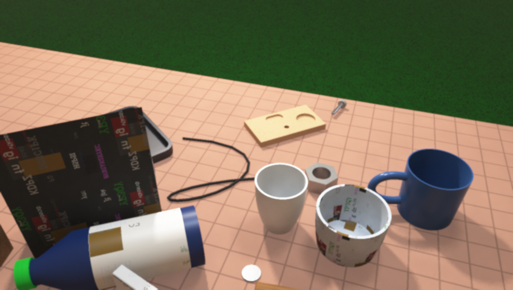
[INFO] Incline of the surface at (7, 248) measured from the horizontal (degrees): 90 degrees
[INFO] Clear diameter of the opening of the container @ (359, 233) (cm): 7.3 centimetres
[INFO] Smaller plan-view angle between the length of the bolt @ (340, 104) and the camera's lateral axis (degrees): 56 degrees
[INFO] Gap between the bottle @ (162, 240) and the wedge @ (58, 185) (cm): 1.2 centimetres
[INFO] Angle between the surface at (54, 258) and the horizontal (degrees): 34 degrees
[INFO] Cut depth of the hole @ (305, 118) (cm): 0.5 centimetres
